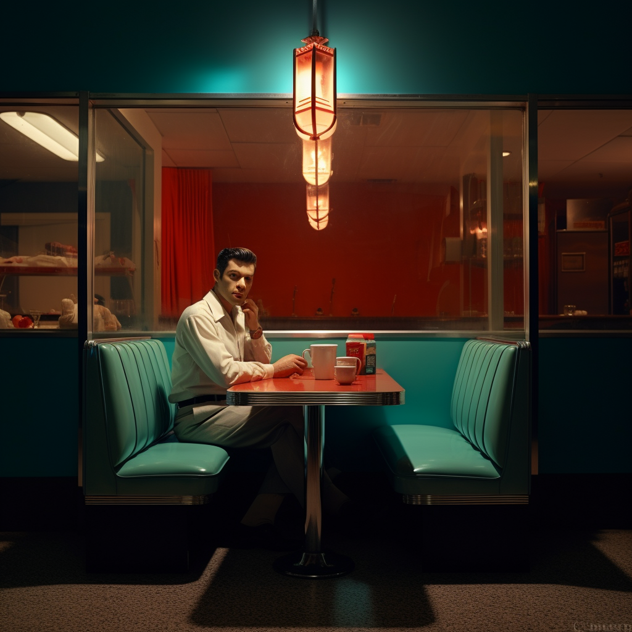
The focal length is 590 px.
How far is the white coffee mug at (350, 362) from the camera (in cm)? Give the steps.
Endpoints: (336, 357), (361, 368)
Real size ≈ 10.5 cm
Apparent size = √((361 - 336)² + (368 - 357)²) = 27 px
Depth = focal length × real size / apparent size = 590 × 10.5 / 27 = 229.4 cm
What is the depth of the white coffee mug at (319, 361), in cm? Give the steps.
Endpoints: (319, 344), (319, 379)
Real size ≈ 14.6 cm
Apparent size = 379 - 344 = 35 px
Depth = focal length × real size / apparent size = 590 × 14.6 / 35 = 246.1 cm
